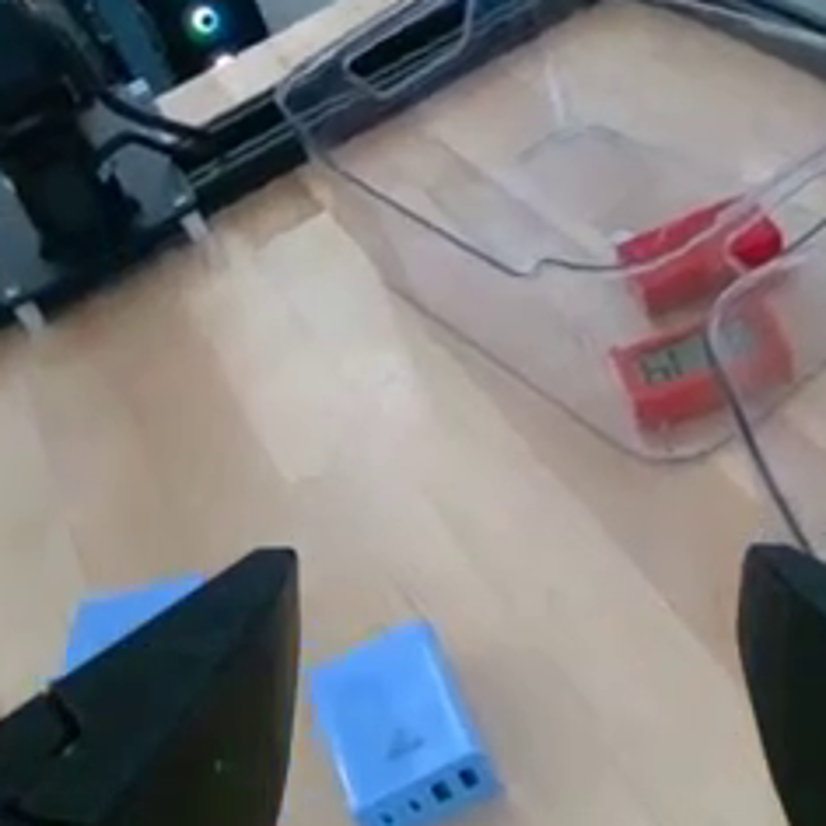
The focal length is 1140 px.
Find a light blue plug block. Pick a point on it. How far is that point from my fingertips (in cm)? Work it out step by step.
Where the fingertips would meet: pixel (536, 595), depth ≈ 10.9 cm
Light blue plug block: pixel (411, 757), depth ≈ 35.3 cm
Ahead = object depth - fingertip depth = 35.3 - 10.9 = 24.4 cm
Right of the fingertips ≈ -1.5 cm
Down from the fingertips ≈ 9.2 cm
Straight-line distance = √(ahead² + right² + down²) = √(24.4² + (-1.5)² + 9.2²) = 26.1 cm
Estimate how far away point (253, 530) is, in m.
0.482
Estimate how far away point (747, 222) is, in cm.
49.7
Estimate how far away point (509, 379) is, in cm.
49.6
